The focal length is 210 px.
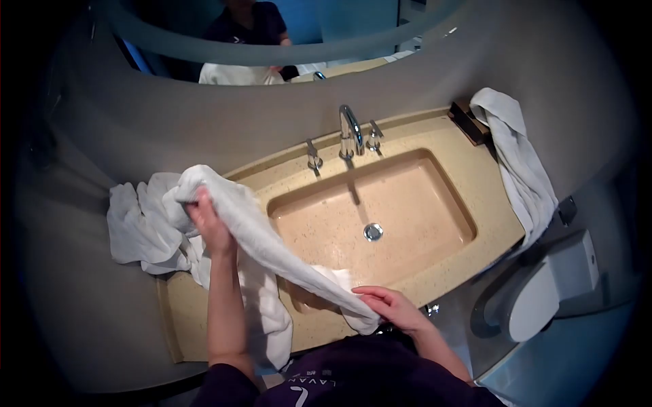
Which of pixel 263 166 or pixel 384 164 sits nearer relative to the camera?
pixel 263 166

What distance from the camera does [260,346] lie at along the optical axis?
0.394m

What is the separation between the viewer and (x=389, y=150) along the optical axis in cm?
64.9

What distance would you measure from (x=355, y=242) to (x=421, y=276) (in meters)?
0.242

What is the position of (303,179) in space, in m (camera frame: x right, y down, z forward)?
(-0.091, -0.075, 0.631)

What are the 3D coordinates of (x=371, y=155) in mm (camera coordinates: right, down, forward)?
(124, -155, 642)

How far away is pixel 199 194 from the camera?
24.1 cm

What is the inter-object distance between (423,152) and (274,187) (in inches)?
21.77

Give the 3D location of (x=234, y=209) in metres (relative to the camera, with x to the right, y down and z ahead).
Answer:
(-0.130, 0.007, 0.256)

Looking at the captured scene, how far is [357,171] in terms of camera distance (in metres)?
0.733

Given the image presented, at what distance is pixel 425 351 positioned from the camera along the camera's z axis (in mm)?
275

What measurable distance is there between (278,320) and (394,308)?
271 millimetres

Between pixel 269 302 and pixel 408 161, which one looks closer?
pixel 269 302

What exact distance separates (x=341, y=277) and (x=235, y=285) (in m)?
0.279

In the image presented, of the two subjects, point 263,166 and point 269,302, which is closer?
point 269,302

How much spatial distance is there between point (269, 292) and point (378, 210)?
431 mm

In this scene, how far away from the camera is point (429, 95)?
2.088 ft

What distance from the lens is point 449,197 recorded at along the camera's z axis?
2.202ft

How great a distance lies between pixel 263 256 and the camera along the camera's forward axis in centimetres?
27.8

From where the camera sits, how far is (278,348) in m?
0.408

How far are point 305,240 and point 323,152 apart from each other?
0.289 m
